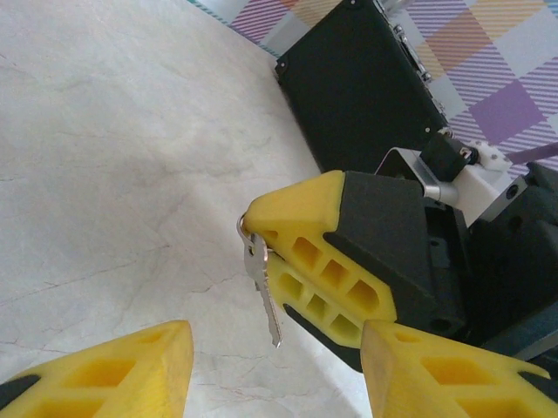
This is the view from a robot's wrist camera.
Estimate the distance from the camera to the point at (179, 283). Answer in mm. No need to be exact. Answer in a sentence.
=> The distance between the lens and the point at (179, 283) is 294 mm.
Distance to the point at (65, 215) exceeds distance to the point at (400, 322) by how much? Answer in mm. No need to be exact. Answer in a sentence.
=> The difference in camera distance, the point at (65, 215) minus the point at (400, 322), is 144 mm.
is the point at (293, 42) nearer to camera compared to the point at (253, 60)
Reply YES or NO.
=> NO
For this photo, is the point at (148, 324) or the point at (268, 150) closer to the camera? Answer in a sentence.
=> Depth-wise, of the point at (148, 324) and the point at (268, 150), the nearer is the point at (148, 324).
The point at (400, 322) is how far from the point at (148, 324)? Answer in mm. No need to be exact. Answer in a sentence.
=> In the real scene, the point at (148, 324) and the point at (400, 322) are separated by 209 mm, point to point.
